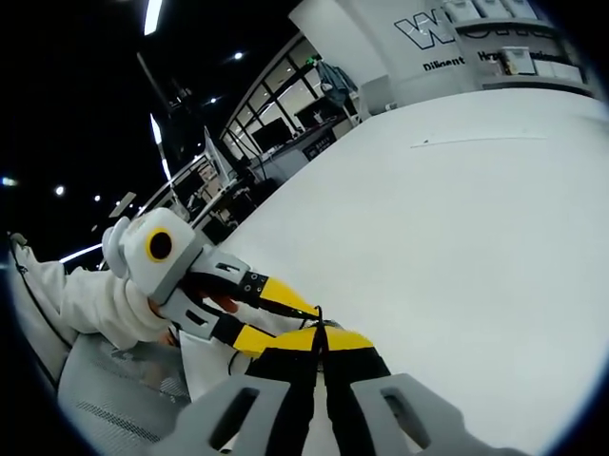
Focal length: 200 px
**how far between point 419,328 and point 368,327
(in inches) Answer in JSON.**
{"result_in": 1.6}

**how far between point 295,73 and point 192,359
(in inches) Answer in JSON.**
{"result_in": 166.7}

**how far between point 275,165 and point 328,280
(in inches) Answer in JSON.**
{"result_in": 95.7}

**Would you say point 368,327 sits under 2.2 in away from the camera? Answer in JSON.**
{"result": false}

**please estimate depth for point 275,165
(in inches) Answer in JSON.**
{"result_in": 94.7}

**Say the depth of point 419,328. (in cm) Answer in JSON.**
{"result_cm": 11.6}

